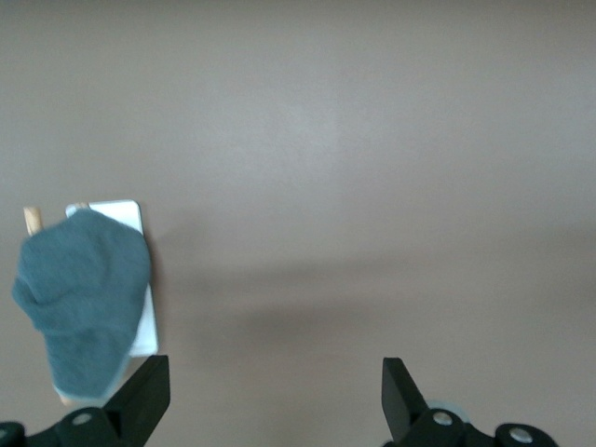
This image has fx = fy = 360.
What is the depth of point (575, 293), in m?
0.566
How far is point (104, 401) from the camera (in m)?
0.527
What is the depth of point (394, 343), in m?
0.570
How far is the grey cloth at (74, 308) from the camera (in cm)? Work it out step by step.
True size: about 22.5 cm
Opposite edges: (56, 389), (96, 212)
Size in pixels = sqrt((96 - 56)^2 + (389 - 212)^2) = 181 px
Distance from the camera = focal length * true size / size in pixels = 360 * 22.5 / 181 = 44.8 cm
